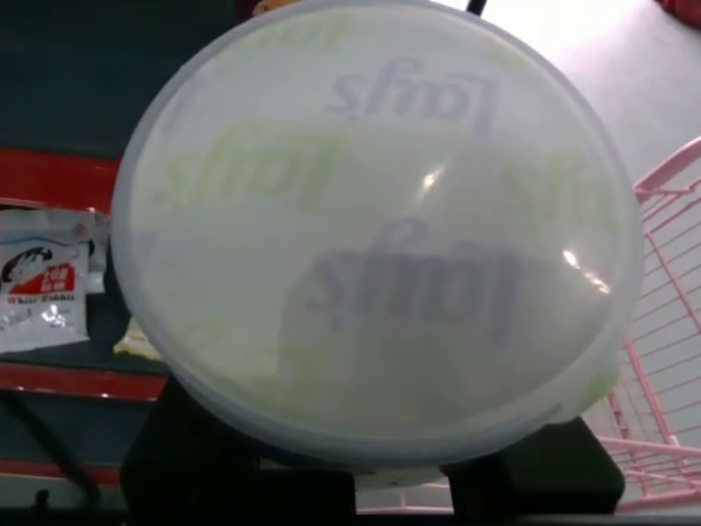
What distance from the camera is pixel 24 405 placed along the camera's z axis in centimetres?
92.7

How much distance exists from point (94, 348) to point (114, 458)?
405mm

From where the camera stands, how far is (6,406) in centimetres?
92.0

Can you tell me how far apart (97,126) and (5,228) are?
47.1 cm

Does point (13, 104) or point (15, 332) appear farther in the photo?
point (15, 332)

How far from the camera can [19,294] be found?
62.8 cm

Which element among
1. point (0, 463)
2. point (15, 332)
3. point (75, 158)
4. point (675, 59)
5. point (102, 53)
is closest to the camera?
point (75, 158)

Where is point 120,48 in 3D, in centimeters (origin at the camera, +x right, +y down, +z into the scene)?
(-19.6, -18.3, 39.0)

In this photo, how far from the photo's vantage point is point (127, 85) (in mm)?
361

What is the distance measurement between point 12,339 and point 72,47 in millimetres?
438

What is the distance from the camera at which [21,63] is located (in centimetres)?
35.6

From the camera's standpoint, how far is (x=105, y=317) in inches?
26.32

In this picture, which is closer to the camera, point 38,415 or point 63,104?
point 63,104

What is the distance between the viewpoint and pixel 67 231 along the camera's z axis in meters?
0.685

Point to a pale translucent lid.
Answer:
(377, 233)

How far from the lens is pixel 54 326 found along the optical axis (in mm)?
631

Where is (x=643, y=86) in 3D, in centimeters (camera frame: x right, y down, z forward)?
(148.7, -90.3, 260.9)

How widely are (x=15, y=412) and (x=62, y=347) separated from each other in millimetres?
447
